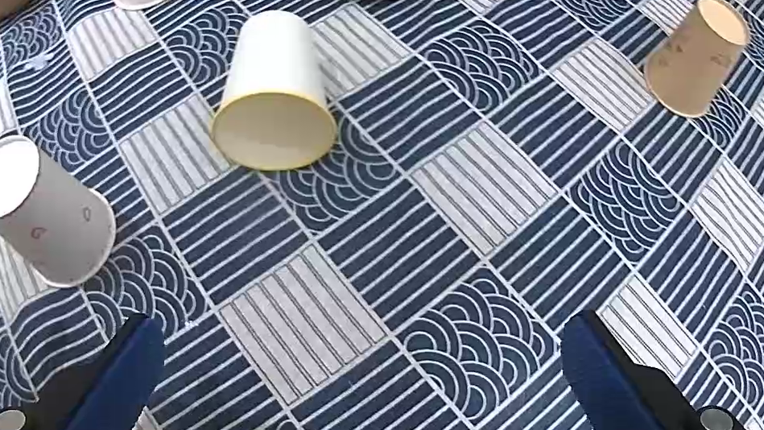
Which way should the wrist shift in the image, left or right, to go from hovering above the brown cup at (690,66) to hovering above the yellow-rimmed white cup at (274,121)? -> left
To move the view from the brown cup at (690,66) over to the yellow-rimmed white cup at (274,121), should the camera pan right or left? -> left
